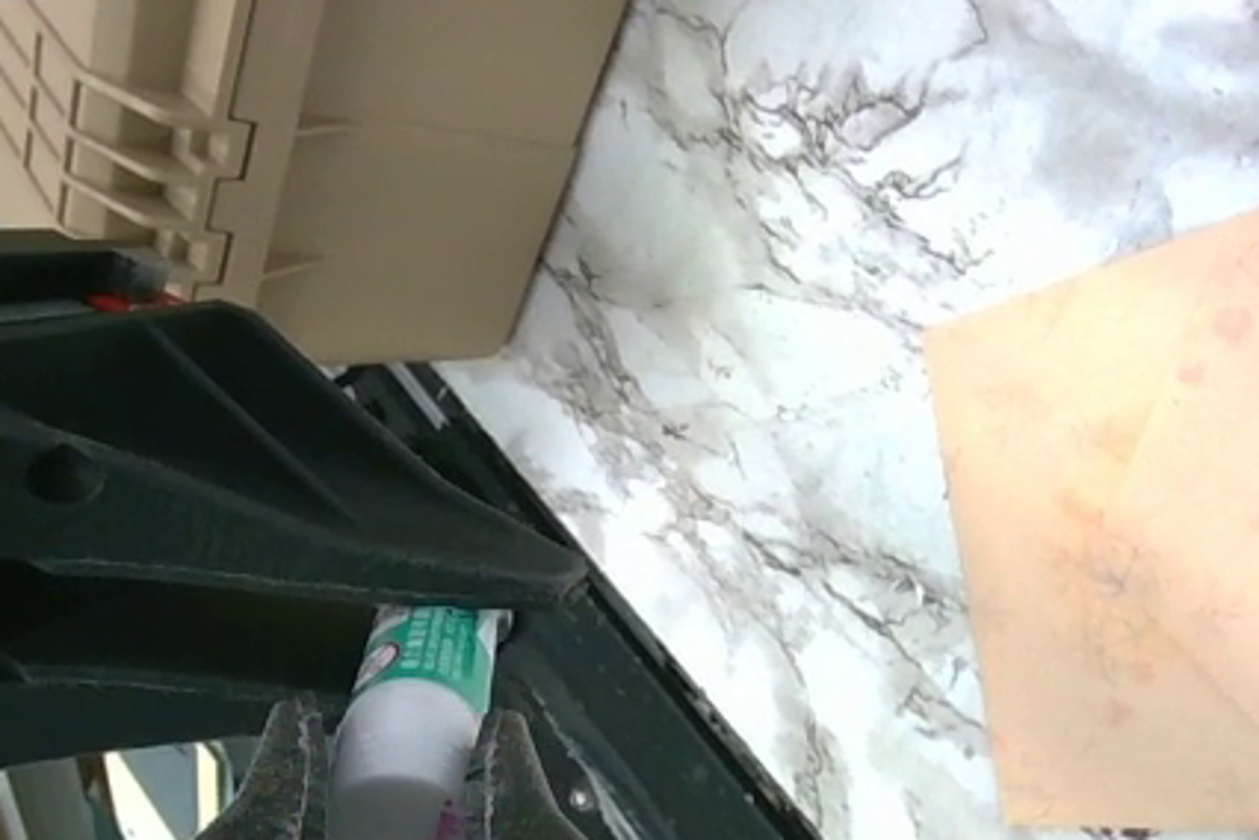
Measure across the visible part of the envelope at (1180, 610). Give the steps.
Actual size ≈ 15.9 cm
Endpoints: (1116, 265), (1221, 826)
Size in the image = √((1221 − 1116)² + (826 − 265)²) = 571 px
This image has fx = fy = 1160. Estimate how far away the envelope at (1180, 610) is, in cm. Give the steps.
Depth = focal length × actual size / size in the image = 1160 × 15.9 / 571 = 32.3 cm
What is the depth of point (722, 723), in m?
0.471
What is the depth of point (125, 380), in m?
0.181
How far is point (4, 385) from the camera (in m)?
0.160
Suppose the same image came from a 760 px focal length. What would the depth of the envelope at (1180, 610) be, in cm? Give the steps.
Depth = focal length × actual size / size in the image = 760 × 15.9 / 571 = 21.2 cm
